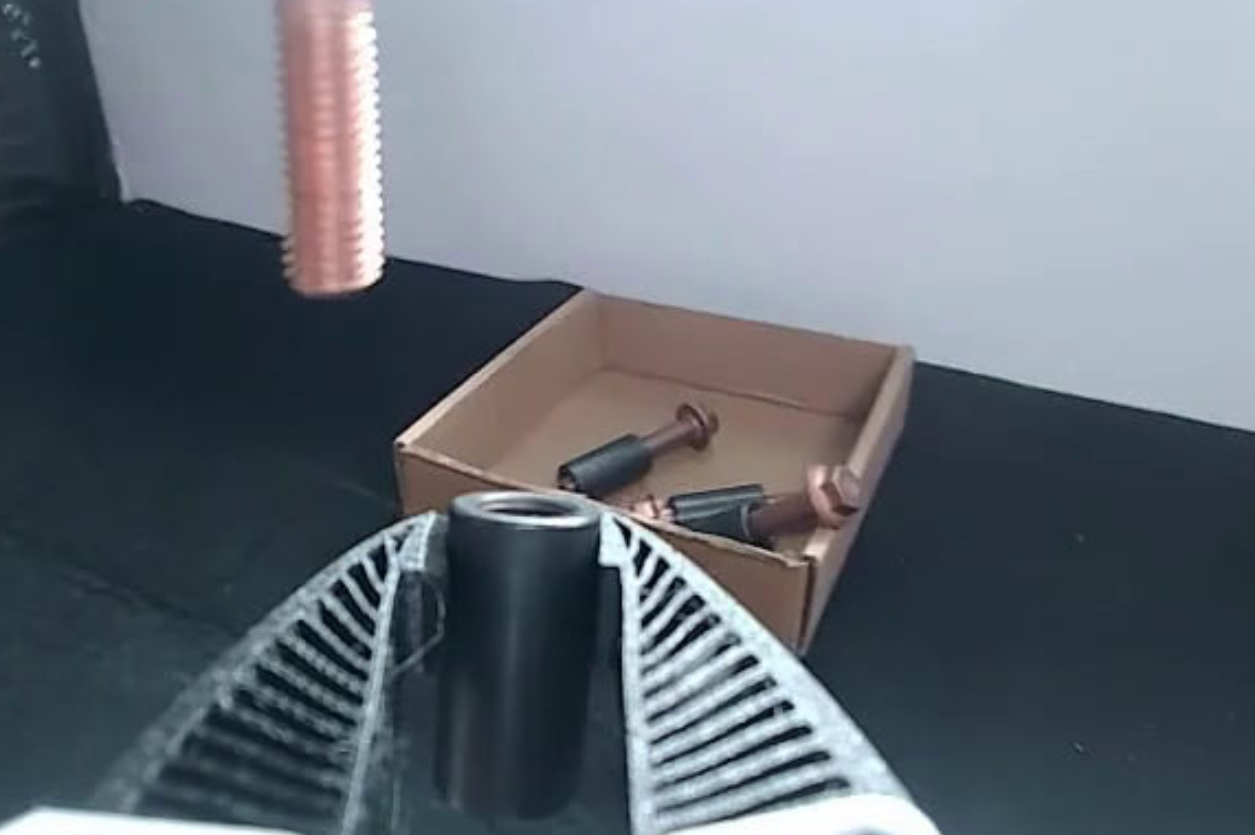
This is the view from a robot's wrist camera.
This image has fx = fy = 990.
Test: the black sleeve at 526,647 width greater than 30mm?
a. No
b. Yes
=> a. No
The black sleeve at 526,647 — real length?
a. 140mm
b. 75mm
c. 40mm
d. 262mm
=> c. 40mm
How far from the camera would you say the box at 860,469 is?
a. 225mm
b. 471mm
c. 682mm
d. 326mm
=> d. 326mm
